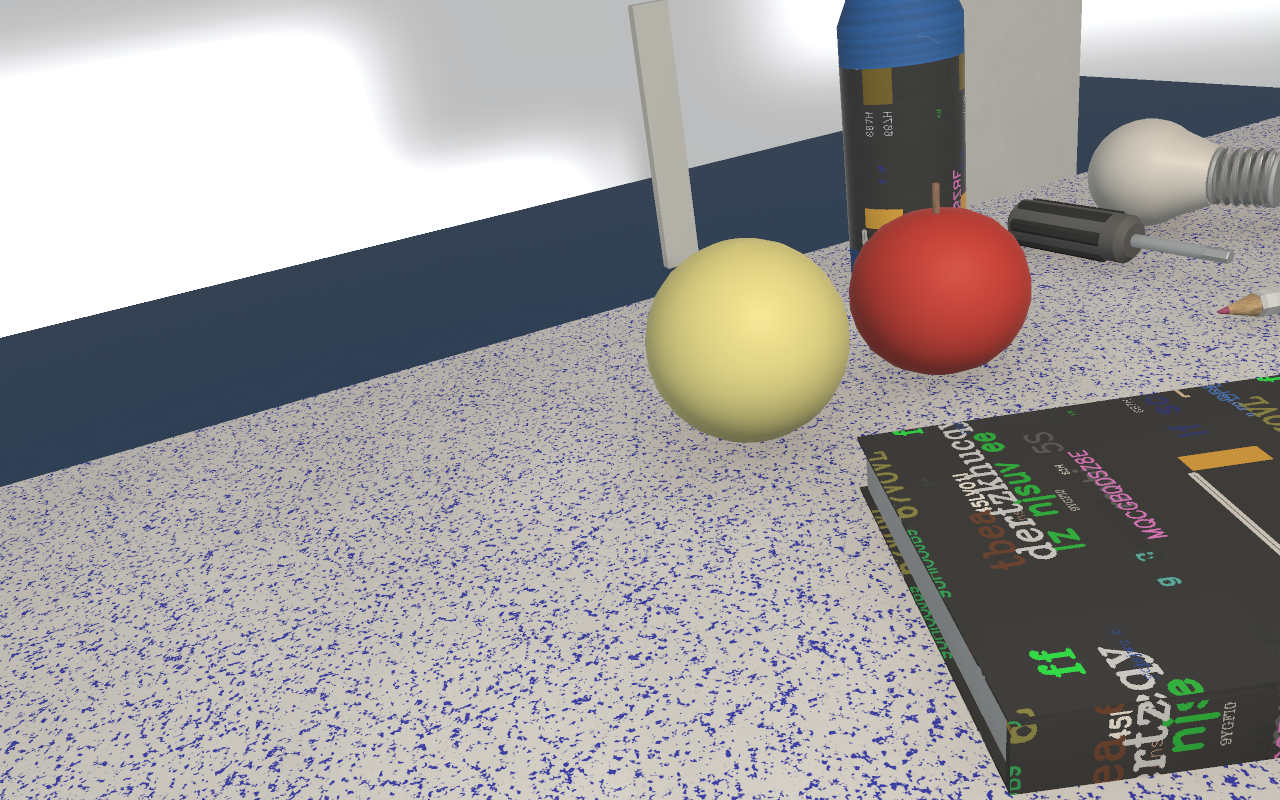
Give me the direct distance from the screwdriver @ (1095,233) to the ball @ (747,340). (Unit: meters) ~0.221 meters
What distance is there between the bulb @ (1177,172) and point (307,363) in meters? ~3.110 meters
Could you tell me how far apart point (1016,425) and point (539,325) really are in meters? ~3.033 meters
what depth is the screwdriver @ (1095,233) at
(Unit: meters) ~0.436 meters
